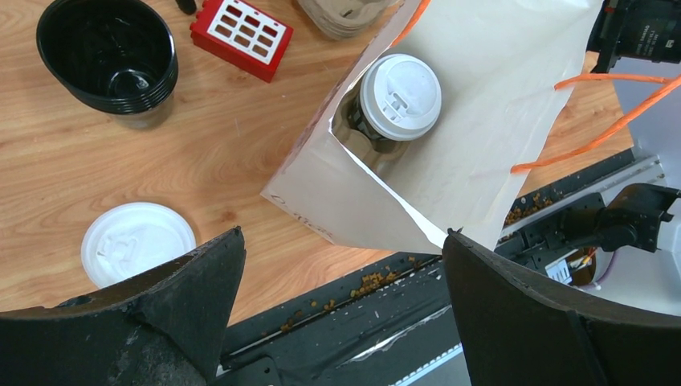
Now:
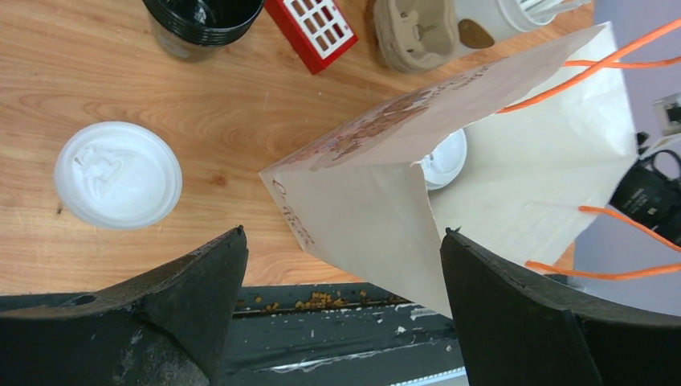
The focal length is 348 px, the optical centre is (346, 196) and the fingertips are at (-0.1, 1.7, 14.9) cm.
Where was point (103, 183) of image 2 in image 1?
[128, 263]
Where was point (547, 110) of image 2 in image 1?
[490, 2]
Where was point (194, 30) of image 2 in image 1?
[138, 100]
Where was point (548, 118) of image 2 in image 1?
[496, 9]
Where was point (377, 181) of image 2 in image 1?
[325, 160]
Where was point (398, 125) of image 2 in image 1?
[335, 95]
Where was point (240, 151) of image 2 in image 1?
[235, 182]
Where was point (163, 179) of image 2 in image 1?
[178, 237]
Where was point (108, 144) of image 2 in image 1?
[120, 228]
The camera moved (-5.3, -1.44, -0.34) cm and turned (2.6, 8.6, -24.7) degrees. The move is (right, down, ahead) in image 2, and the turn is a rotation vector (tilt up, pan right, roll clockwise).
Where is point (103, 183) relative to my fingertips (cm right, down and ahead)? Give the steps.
Match in image 1: (128, 263)
Lens distortion: small
With the camera's turn undone = (128, 263) rotated by (-2.6, -8.6, 24.7) degrees = (34, 166)
Disparity in x = 34 - 103 = -69 px
Pixels from centre = 34 - 346 = -312 px
Depth = (focal length * move right - pixels from centre * move ahead) / disparity = (348 * (-5.3) - (-312) * (-0.34)) / (-69) = (-1844.4 - 106.08) / (-69) = -1950.48 / (-69) = 28.3 cm
Right of the camera ~ -20.0 cm
Down from the camera ~ -1.0 cm
Offset = (right, down, depth) - fingertips = (-20.0, -1.0, 28.3) - (-0.1, 1.7, 14.9) = (-19.9, -2.7, 13.4) cm
Between the fingers? no
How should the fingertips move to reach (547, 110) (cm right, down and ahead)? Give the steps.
Match in image 1: (490, 2)
Lens distortion: small
With the camera's turn undone = (490, 2) rotated by (-2.6, -8.6, 24.7) degrees = (489, 93)
Disparity in x = 489 - 547 = -58 px
Pixels from centre = 489 - 346 = 143 px
Depth = (focal length * move right - pixels from centre * move ahead) / disparity = (348 * (-5.3) - 143 * (-0.34)) / (-58) = (-1844.4 - (-48.62)) / (-58) = -1795.78 / (-58) = 31.0 cm
Right of the camera ~ 18.1 cm
Down from the camera ~ -7.7 cm
Offset = (right, down, depth) - fingertips = (18.1, -7.7, 31.0) - (-0.1, 1.7, 14.9) = (18.2, -9.4, 16.1) cm
Between the fingers? no
